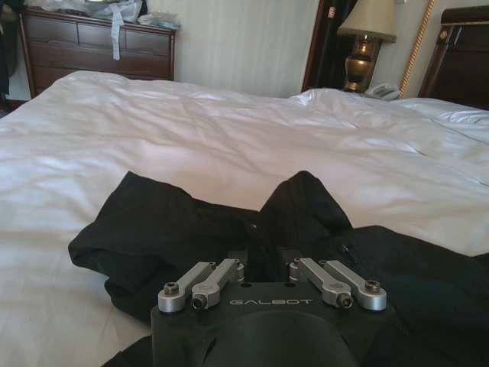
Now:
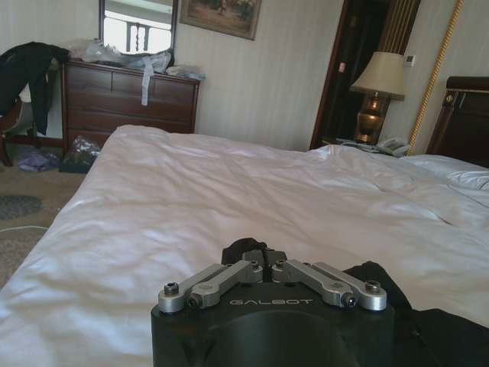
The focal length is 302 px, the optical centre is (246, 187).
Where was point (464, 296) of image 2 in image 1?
[429, 222]
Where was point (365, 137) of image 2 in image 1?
[354, 85]
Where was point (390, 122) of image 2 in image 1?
[381, 68]
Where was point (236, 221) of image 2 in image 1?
[167, 150]
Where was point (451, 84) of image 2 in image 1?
[445, 18]
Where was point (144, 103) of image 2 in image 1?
[116, 57]
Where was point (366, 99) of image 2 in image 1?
[355, 43]
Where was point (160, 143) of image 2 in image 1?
[114, 87]
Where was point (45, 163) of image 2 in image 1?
hidden
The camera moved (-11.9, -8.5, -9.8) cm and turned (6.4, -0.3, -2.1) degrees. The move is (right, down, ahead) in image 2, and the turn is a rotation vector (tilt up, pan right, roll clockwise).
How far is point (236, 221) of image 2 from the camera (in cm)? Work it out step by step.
In image 1: (167, 150)
Lens distortion: small
With the camera's turn undone = (167, 150) rotated by (-6.4, 0.3, 2.1) degrees = (170, 181)
Disparity in x = 170 - 236 = -66 px
Pixels from centre = 170 - 246 = -76 px
Depth = (focal length * move right - pixels from centre * move ahead) / disparity = (302 * (-11.9) - (-76) * (-9.8)) / (-66) = (-3593.8 - 744.8) / (-66) = -4338.6 / (-66) = 65.7 cm
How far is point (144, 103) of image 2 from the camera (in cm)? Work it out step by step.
In image 1: (116, 57)
Lens distortion: small
With the camera's turn undone = (116, 57) rotated by (-6.4, 0.3, 2.1) degrees = (127, 91)
Disparity in x = 127 - 144 = -17 px
Pixels from centre = 127 - 246 = -119 px
Depth = (focal length * move right - pixels from centre * move ahead) / disparity = (302 * (-11.9) - (-119) * (-9.8)) / (-17) = (-3593.8 - 1166.2) / (-17) = -4760 / (-17) = 280.0 cm
